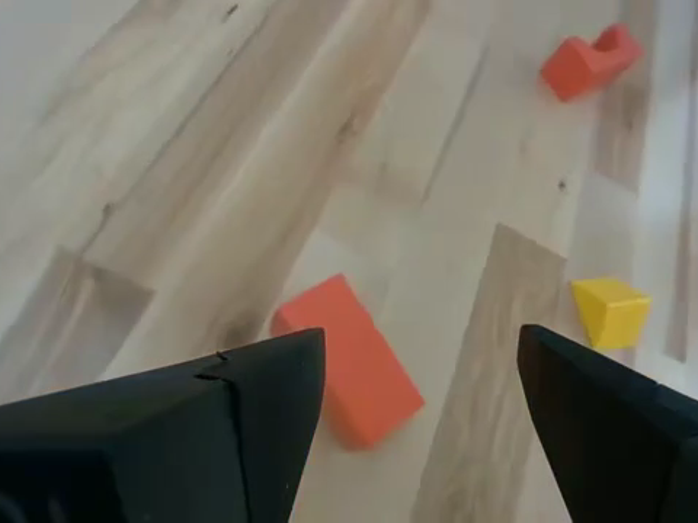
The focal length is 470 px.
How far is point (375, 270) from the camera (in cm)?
22.5
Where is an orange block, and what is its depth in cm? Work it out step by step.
Pixel: (371, 392)
Opposite edges: (302, 296), (389, 432)
Apparent size = √((389 − 302)² + (432 − 296)²) = 161 px
Actual size ≈ 5.9 cm
Depth = focal length × actual size / apparent size = 470 × 5.9 / 161 = 17.2 cm
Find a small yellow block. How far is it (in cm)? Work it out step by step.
Pixel: (614, 305)
Opposite edges: (609, 277), (616, 348)
Apparent size = √((616 − 609)² + (348 − 277)²) = 71 px
Actual size ≈ 4.0 cm
Depth = focal length × actual size / apparent size = 470 × 4.0 / 71 = 26.5 cm
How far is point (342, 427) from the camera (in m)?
0.18
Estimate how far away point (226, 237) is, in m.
0.21
